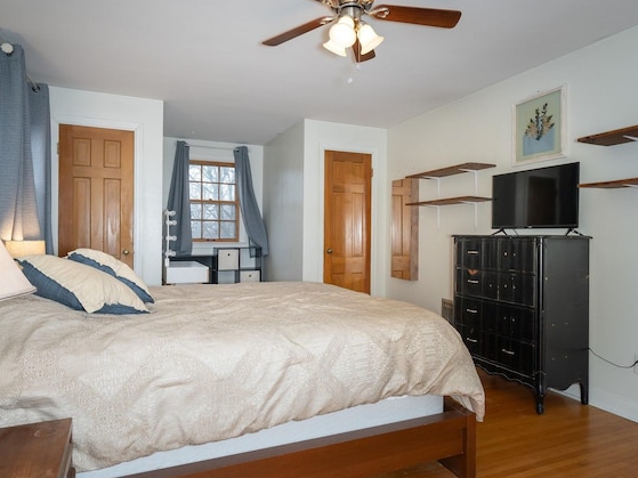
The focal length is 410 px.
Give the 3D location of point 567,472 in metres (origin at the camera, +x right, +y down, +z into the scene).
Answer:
(1.22, 1.14, 2.01)

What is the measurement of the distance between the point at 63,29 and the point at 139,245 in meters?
2.07

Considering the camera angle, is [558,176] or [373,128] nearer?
[558,176]

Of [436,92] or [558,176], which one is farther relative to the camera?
[436,92]

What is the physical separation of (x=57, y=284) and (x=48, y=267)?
3.7 inches

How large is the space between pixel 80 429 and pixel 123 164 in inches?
136

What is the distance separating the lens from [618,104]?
9.13 feet

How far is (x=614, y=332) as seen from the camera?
9.13ft

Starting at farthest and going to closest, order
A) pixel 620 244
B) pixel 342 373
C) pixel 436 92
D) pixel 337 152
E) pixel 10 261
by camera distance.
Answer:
pixel 337 152
pixel 436 92
pixel 620 244
pixel 342 373
pixel 10 261

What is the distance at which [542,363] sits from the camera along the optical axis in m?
2.72

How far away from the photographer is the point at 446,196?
14.3 ft

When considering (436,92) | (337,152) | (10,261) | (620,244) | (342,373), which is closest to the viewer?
(10,261)

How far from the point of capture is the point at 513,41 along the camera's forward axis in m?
2.91

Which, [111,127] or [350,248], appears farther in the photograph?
[350,248]

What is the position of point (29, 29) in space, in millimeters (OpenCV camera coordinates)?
(-1988, -1441, 2864)

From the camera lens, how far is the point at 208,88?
3948mm

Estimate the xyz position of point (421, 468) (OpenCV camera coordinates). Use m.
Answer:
(0.50, 1.12, 2.02)

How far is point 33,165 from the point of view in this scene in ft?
10.8

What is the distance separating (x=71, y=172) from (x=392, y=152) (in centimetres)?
358

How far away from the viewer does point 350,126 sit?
16.9ft

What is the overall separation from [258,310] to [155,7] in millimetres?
1976

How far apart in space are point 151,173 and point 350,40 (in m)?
2.97

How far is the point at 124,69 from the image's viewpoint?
351cm
